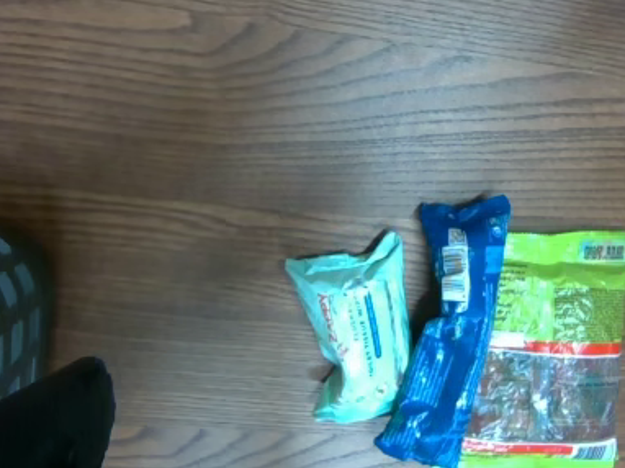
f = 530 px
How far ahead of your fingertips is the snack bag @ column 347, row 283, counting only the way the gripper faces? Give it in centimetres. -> 21.3cm
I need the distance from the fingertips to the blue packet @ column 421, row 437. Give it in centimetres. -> 29.1cm
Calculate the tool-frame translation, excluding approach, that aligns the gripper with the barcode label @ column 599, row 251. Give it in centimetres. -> 15.8cm to the right / 13.3cm down
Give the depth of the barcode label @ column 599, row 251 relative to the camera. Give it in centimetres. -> 39.1cm
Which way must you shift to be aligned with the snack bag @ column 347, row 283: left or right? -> left
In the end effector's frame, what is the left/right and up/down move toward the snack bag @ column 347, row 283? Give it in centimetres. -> 2.4cm to the left / 12.6cm down
